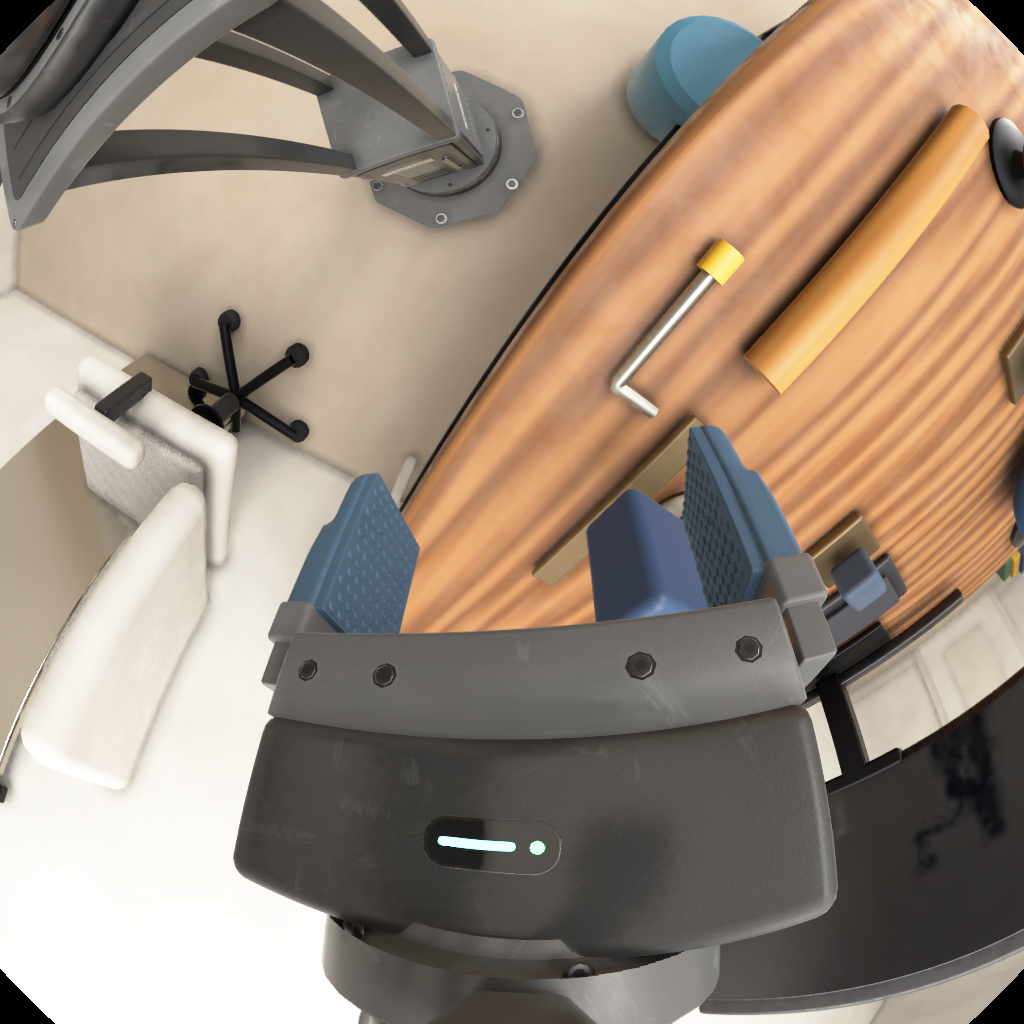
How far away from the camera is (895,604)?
0.421 meters

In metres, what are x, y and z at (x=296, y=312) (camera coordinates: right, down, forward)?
(-0.589, -0.545, 0.933)

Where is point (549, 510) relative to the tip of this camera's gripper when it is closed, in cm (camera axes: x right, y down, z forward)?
(2.6, 0.4, 23.9)

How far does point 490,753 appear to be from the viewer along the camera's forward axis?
53 millimetres

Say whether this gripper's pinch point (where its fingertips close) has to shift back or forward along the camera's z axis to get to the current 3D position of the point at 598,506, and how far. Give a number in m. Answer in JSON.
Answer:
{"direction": "forward", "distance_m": 0.233}

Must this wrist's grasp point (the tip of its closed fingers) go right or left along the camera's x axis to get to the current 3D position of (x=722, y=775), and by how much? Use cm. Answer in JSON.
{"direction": "right", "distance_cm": 2.0}

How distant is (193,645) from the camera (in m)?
0.688

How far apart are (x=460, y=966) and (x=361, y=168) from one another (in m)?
0.645

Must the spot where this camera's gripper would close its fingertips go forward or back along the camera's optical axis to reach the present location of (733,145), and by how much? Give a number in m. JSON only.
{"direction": "forward", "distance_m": 0.032}

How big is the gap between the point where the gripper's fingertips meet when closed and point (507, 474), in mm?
217

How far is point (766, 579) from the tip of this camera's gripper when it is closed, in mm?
76

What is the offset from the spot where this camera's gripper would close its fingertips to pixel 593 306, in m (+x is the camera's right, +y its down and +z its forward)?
(0.047, -0.133, 0.120)

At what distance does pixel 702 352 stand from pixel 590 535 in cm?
15.8

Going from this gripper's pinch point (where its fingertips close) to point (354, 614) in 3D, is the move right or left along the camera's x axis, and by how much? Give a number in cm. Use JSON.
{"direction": "left", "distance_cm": 5.0}

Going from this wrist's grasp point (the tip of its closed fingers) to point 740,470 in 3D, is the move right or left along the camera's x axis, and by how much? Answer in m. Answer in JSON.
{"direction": "right", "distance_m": 0.048}

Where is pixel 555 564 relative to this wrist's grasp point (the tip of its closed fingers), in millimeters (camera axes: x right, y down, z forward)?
(34, 56, 264)

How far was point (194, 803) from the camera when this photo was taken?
1.587 feet

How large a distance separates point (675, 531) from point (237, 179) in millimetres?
1278

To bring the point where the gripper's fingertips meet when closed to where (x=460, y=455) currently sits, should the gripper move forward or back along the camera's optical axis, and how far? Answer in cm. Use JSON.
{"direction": "forward", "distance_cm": 20.6}

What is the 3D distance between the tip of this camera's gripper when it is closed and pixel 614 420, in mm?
201
